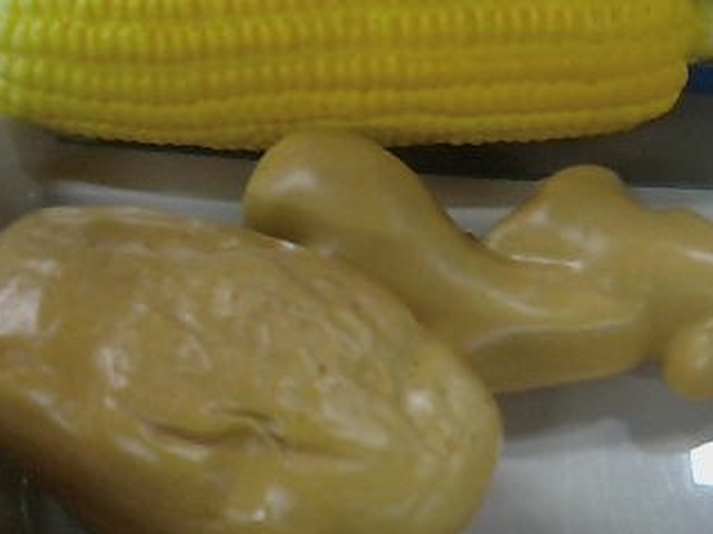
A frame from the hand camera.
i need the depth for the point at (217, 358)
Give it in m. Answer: 0.160 metres
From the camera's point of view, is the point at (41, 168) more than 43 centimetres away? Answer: No
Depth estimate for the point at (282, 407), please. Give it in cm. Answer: 15.6 centimetres
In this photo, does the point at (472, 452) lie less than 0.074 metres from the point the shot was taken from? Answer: No
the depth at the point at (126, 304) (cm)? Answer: 16.6 centimetres
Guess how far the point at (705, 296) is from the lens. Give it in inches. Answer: 7.6 inches
